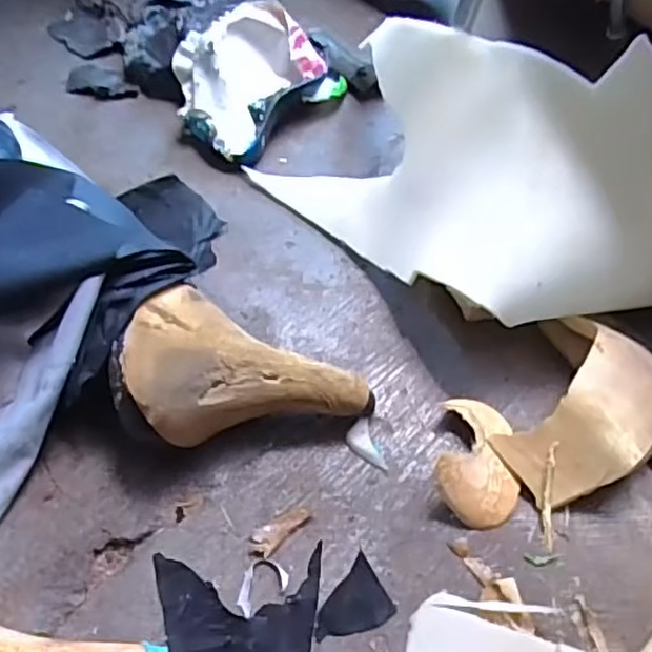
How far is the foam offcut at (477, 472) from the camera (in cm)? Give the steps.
Edges: (476, 400), (476, 529)
Physical size ≈ 11.8 cm
Size in pixels = 529 - 400 = 129 px
Focal length ≈ 690 px
Distance from the camera = focal length · physical size / size in pixels = 690 · 11.8 / 129 = 63.1 cm
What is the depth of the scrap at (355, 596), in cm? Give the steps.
Edges: (314, 636), (387, 592)
Physical size ≈ 7.1 cm
Size in pixels = √((387 - 314)² + (636 - 592)²) = 85 px
Distance from the camera = focal length · physical size / size in pixels = 690 · 7.1 / 85 = 57.6 cm
